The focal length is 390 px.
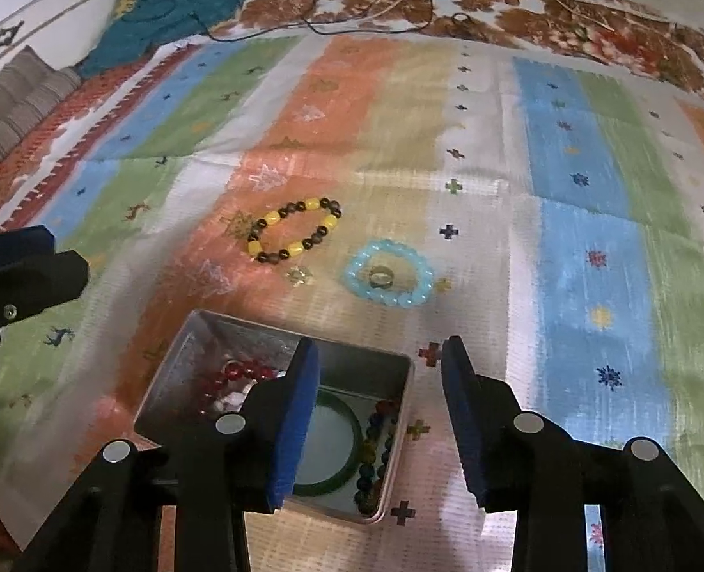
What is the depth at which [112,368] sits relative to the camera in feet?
0.871

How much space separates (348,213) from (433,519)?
266mm

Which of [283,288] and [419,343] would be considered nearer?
[419,343]

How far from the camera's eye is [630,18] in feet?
1.908

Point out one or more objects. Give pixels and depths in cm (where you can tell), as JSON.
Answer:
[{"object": "multicoloured bead bracelet", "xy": [377, 439]}, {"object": "striped bedspread", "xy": [580, 254], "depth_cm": 30.8}, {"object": "metal tin", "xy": [183, 350], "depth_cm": 22.7}, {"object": "yellow-and-dark bead bracelet", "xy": [294, 229]}, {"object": "pale blue bead bracelet", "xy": [387, 272]}, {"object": "small gold charm", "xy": [300, 274], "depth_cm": 32.6}]

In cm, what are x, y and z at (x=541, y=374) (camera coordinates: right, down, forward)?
(13.3, 6.5, 25.3)

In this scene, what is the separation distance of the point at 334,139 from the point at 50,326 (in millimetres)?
368

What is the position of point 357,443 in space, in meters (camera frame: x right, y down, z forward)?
(0.002, 0.101, 0.238)

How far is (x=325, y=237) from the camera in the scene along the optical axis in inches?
13.66

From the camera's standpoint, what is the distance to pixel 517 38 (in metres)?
0.599

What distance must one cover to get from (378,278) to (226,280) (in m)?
0.128

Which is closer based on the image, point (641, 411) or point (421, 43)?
point (641, 411)

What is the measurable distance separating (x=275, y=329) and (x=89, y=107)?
2.241 ft

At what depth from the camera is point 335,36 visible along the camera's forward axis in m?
0.612

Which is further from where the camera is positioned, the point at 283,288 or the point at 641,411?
the point at 283,288

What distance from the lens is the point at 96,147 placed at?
481 mm

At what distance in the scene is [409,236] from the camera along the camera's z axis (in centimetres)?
33.8

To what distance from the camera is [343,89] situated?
0.494 metres
